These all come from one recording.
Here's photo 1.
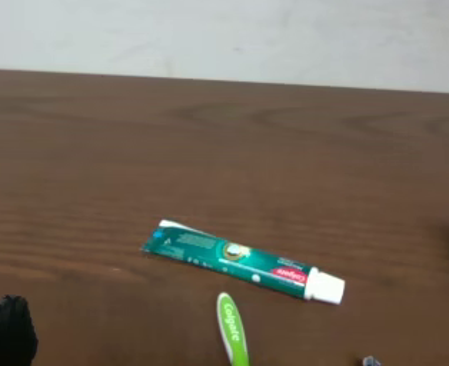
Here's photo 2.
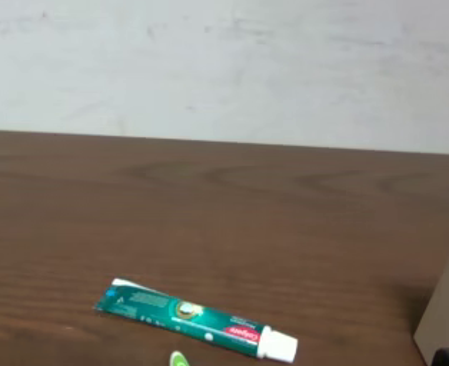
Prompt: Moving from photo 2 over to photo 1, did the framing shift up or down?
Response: Down.

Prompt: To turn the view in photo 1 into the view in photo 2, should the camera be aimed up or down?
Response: Up.

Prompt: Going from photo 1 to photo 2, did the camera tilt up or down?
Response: Up.

